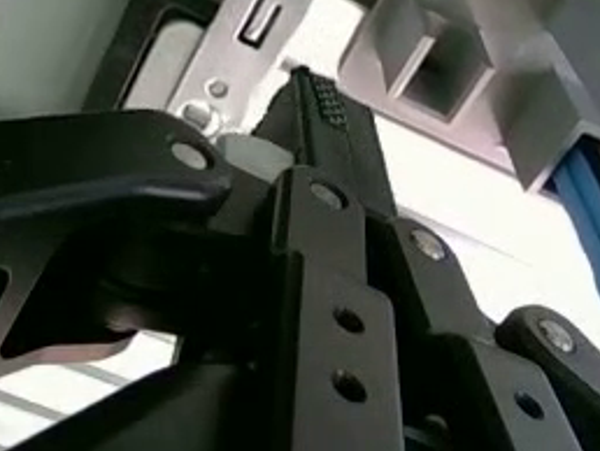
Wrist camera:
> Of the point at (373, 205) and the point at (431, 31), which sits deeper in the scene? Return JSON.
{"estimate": "point at (431, 31)"}
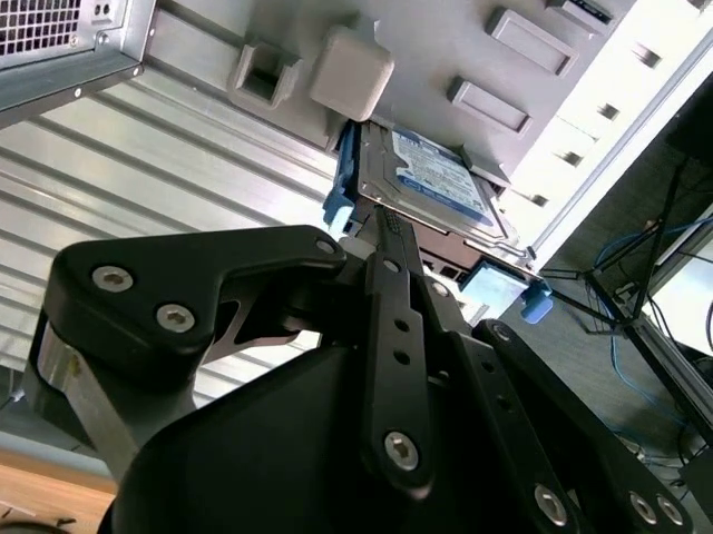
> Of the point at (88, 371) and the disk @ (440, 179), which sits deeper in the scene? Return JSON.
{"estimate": "disk @ (440, 179)"}
